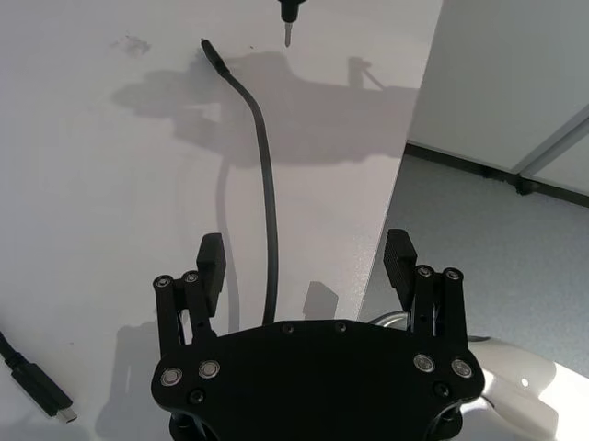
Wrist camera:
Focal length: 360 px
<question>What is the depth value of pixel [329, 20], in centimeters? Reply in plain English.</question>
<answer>Along the camera's viewing axis, pixel [329, 20] is 40.7cm out.</answer>
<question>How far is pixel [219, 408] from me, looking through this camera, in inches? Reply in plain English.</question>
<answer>Pixel [219, 408] is at a depth of 3.7in.</answer>
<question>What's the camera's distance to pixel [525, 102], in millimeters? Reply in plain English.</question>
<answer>In this image, the depth of pixel [525, 102] is roughly 805mm.</answer>
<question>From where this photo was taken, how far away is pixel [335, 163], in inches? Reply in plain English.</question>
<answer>Pixel [335, 163] is at a depth of 12.4in.</answer>
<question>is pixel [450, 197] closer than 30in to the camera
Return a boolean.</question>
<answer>false</answer>
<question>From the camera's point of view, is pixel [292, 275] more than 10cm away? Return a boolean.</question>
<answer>true</answer>
